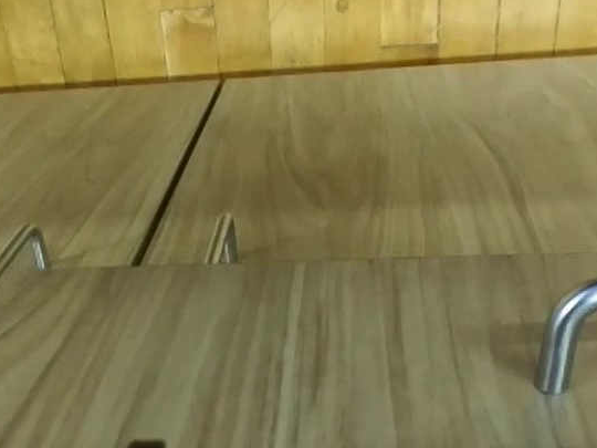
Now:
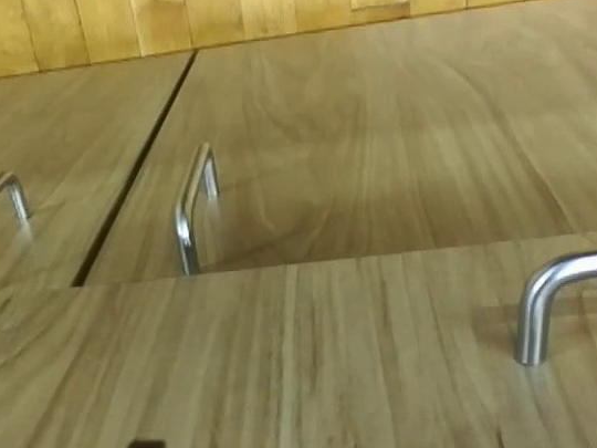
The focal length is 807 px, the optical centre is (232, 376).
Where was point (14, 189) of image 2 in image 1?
[35, 241]
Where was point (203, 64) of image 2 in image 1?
[229, 99]
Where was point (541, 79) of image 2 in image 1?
[562, 155]
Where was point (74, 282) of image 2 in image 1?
hidden
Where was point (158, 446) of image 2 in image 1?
on the gripper
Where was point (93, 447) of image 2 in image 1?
out of view
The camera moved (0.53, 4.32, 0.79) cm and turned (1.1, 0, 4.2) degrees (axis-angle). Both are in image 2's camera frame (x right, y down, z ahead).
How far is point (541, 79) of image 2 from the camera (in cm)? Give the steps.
In image 1: (562, 155)
Lens distortion: small
Corrected for the turn = (562, 155) rotated by (-1.1, 0, -4.2) degrees = (544, 148)
Shift in y = 148 − 79 = 69 px
Pixels from centre = 148 − 376 = -228 px
Depth = (focal length × move down − pixels from centre × move ahead) / shift = (807 × 4.32 − (-228) × 0.79) / 69 = (3486.24 − (-180.12)) / 69 = 3666.36 / 69 = 53.1 cm
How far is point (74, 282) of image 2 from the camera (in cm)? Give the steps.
In image 1: hidden, so can't triangulate
Depth by eye ≈ 36.6 cm
